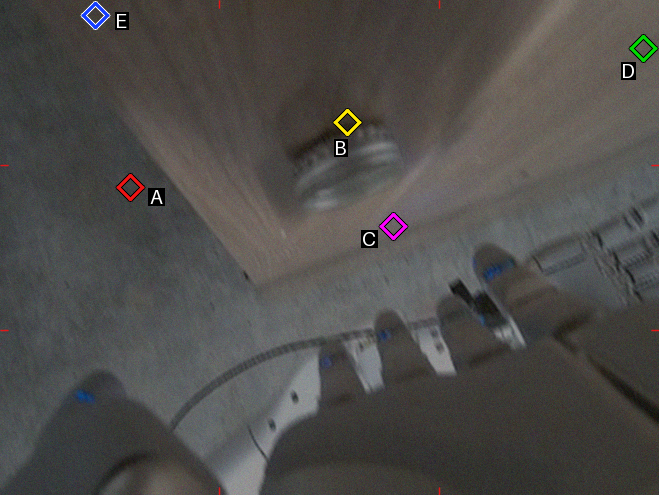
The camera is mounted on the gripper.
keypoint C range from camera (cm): 43.5
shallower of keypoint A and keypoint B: keypoint B
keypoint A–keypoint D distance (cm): 86.1
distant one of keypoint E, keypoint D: keypoint D
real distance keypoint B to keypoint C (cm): 29.6
